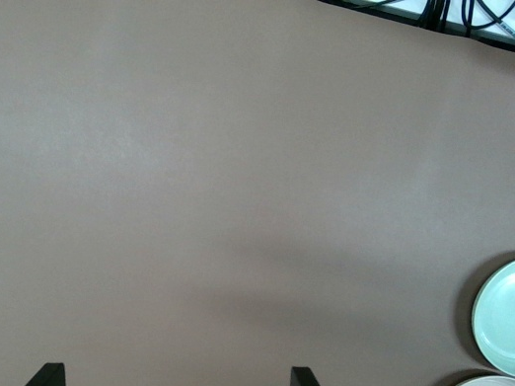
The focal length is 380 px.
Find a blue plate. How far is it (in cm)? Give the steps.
Pixel: (493, 308)
Edge pixels: (493, 273), (493, 365)
Size in pixels = 365 - 273 = 92 px
True size ≈ 14.4 cm
Depth = focal length * true size / size in pixels = 380 * 14.4 / 92 = 59.5 cm
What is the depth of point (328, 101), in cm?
57.2
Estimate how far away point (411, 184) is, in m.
0.585
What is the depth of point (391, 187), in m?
0.585
